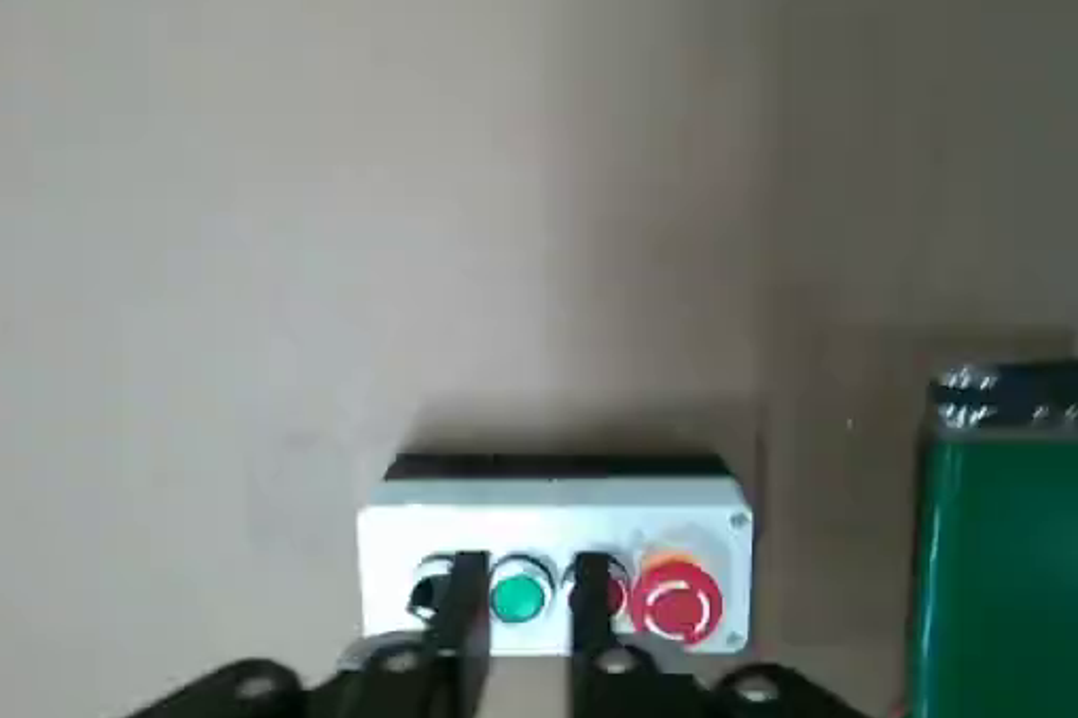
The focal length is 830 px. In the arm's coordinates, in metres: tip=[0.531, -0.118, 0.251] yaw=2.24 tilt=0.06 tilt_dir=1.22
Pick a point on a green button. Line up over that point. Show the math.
Green button: at (515, 598)
Going straight down, the gripper lands at: (554, 343)
Offset right in the picture ≈ -0.017 m
Offset up in the picture ≈ -0.095 m
Picture right, in the arm's axes = (cos(yaw), sin(yaw)) = (cos(2.24), sin(2.24)) = (-0.620, 0.784)
Picture up, in the arm's axes = (-sin(yaw), cos(yaw)) = (-0.784, -0.620)
Move = offset right × picture right + offset up × picture up = -0.017 × (-0.620, 0.784) + (-0.095) × (-0.784, -0.620) = (0.085, 0.046) m
Goal = tip + move = (0.531, -0.118) + (0.085, 0.046) = (0.616, -0.072) m
Distance to move = √(0.085² + 0.046²) = 0.097 m
Already lined up (within 0.02 m)? 0.097 ≥ 0.02, so no
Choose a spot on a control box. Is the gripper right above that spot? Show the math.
Control box: at (670, 517)
Going straight down, the gripper lands at: (554, 343)
Offset right in the picture ≈ 0.049 m
Offset up in the picture ≈ -0.063 m
Picture right, in the arm's axes = (cos(yaw), sin(yaw)) = (cos(2.24), sin(2.24)) = (-0.620, 0.784)
Picture up, in the arm's axes = (-sin(yaw), cos(yaw)) = (-0.784, -0.620)
Move = offset right × picture right + offset up × picture up = 0.049 × (-0.620, 0.784) + (-0.063) × (-0.784, -0.620) = (0.019, 0.077) m
Goal = tip + move = (0.531, -0.118) + (0.019, 0.077) = (0.550, -0.041) m
Distance to move = √(0.019² + 0.077²) = 0.079 m
Lined up (within 0.02 m)? 0.079 ≥ 0.02, so no
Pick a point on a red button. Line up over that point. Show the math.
Red button: at (674, 598)
Going straight down, the gripper lands at: (554, 343)
Offset right in the picture ≈ 0.049 m
Offset up in the picture ≈ -0.091 m
Picture right, in the arm's axes = (cos(yaw), sin(yaw)) = (cos(2.24), sin(2.24)) = (-0.620, 0.784)
Picture up, in the arm's axes = (-sin(yaw), cos(yaw)) = (-0.784, -0.620)
Move = offset right × picture right + offset up × picture up = 0.049 × (-0.620, 0.784) + (-0.091) × (-0.784, -0.620) = (0.041, 0.095) m
Goal = tip + move = (0.531, -0.118) + (0.041, 0.095) = (0.572, -0.023) m
Distance to move = √(0.041² + 0.095²) = 0.103 m
Already lined up (within 0.02 m)? 0.103 ≥ 0.02, so no
